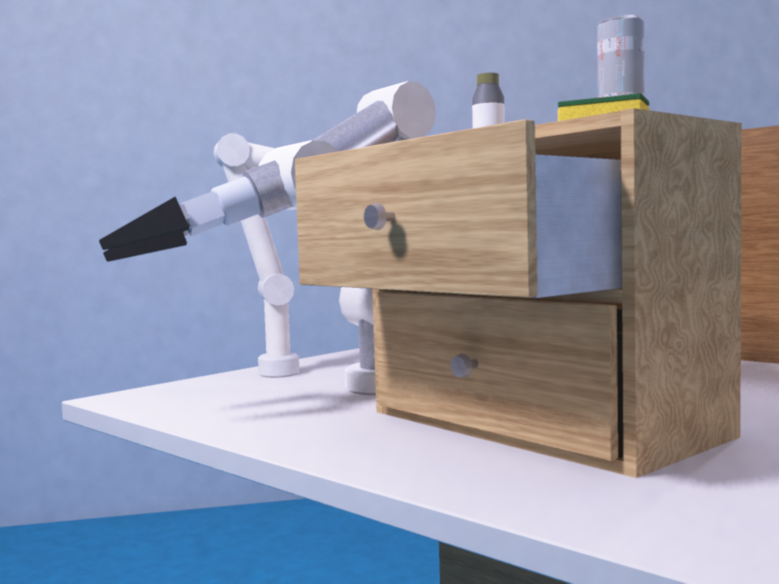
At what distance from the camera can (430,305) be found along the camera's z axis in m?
0.938

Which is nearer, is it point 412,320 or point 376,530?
point 412,320

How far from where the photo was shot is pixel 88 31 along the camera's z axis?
319.6cm

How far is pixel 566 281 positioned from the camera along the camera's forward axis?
0.702 metres

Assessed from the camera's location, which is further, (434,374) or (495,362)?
(434,374)

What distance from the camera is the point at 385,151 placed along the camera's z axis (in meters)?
0.801

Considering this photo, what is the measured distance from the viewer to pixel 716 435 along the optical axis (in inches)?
33.18

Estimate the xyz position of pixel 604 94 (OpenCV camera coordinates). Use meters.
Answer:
(0.252, -0.232, 0.908)

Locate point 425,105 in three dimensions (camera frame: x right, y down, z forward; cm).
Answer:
(5.5, -28.7, 119.0)

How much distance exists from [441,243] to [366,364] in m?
0.482

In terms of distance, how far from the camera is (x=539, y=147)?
0.903 m

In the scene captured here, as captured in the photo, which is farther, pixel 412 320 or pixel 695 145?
pixel 412 320

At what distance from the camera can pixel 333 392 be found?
1.194 metres

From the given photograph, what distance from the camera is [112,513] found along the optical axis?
334.5cm

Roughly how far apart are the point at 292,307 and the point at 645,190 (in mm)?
2782

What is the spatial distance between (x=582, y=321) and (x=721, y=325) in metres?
0.185

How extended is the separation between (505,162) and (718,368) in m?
0.361
